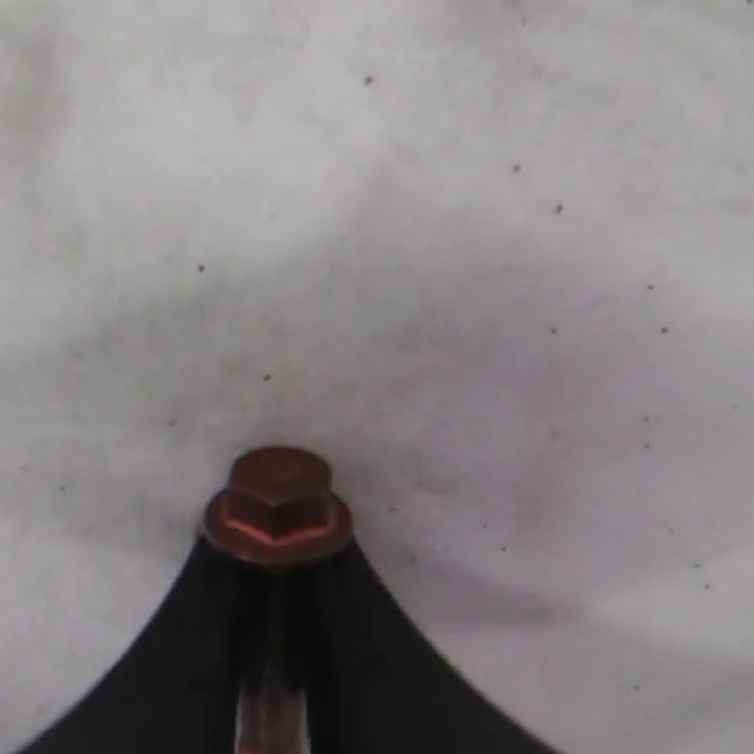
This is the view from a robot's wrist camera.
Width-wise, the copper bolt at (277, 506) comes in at 2.0 cm.
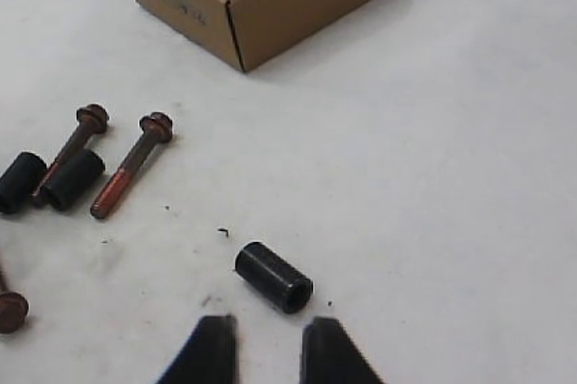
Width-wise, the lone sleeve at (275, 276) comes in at 1.8 cm.
